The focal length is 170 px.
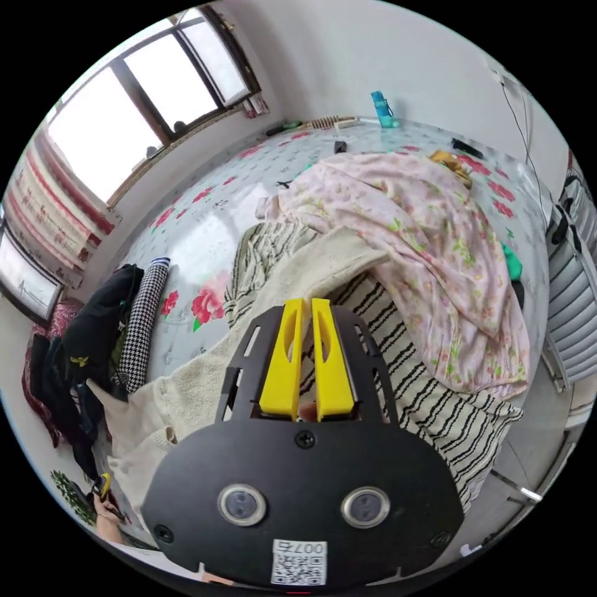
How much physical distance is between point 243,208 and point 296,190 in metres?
0.318

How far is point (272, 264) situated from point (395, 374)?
0.365m

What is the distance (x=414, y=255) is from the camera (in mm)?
246

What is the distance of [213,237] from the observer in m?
0.655

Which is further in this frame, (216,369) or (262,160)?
(262,160)

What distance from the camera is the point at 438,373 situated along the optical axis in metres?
0.212

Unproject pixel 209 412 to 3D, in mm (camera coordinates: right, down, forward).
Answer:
(-218, 259, 340)

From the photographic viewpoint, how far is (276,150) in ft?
3.339

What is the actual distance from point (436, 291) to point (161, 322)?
0.808 meters

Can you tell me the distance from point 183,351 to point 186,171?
1.994m

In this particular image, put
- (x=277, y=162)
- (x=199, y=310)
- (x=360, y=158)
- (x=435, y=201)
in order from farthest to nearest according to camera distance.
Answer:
(x=277, y=162), (x=199, y=310), (x=360, y=158), (x=435, y=201)

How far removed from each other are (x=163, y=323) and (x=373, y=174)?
79.9 centimetres

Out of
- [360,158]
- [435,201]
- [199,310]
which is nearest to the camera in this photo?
[435,201]

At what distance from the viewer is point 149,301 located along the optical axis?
525 millimetres

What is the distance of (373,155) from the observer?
0.332 m

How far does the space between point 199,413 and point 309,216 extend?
22.76 inches

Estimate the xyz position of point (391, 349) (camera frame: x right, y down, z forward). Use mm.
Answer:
(163, 80, 280)

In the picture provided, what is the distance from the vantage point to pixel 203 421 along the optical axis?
0.330 meters

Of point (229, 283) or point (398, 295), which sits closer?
point (398, 295)

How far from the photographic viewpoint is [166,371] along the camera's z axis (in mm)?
434

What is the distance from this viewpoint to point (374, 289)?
0.291 meters

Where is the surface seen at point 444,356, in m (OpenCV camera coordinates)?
(0.231, 0.083, 0.214)

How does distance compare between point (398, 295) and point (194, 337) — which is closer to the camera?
point (398, 295)
